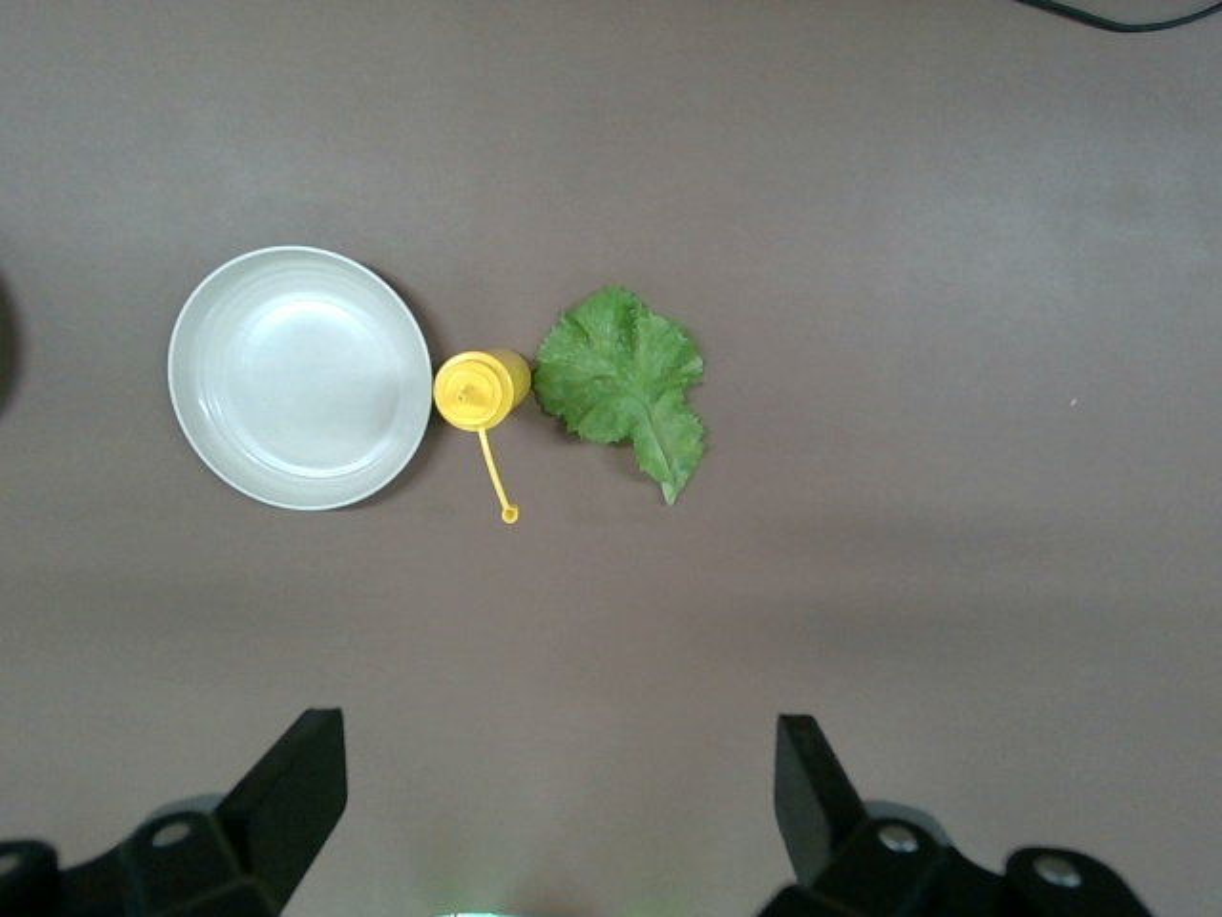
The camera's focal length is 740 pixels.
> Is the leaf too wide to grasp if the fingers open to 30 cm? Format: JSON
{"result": false}
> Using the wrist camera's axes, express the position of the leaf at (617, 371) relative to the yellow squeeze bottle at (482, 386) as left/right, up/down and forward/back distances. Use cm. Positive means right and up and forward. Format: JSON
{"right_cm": 8, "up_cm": 3, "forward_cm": 14}
